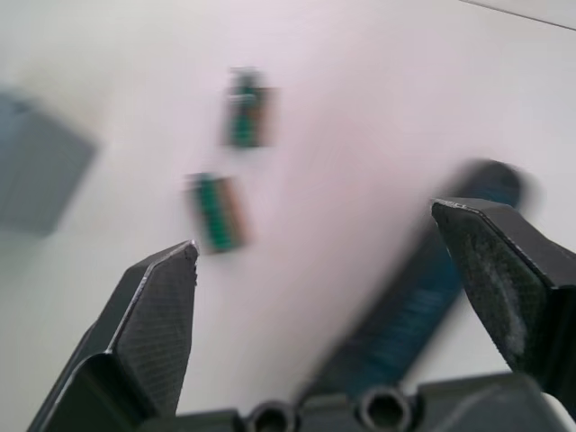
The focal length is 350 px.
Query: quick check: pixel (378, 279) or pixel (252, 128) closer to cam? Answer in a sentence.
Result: For pixel (378, 279) versus pixel (252, 128), closer to the camera is pixel (378, 279).
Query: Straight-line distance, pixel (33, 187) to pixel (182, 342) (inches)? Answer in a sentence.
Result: A string stretched from pixel (33, 187) to pixel (182, 342) would measure 6.8 inches.
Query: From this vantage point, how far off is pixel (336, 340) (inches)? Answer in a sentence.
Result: The camera is separated from pixel (336, 340) by 7.0 inches.
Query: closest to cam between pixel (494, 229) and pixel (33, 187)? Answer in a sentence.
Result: Checking pixel (494, 229) against pixel (33, 187), the one with less depth is pixel (494, 229).
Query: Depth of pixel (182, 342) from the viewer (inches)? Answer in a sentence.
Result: The depth of pixel (182, 342) is 3.3 inches.
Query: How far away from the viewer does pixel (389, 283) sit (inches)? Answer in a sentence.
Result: The z-distance from the camera to pixel (389, 283) is 7.1 inches.
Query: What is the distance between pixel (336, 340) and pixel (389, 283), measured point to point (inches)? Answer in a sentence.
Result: In the real scene, pixel (336, 340) and pixel (389, 283) are separated by 1.6 inches, point to point.
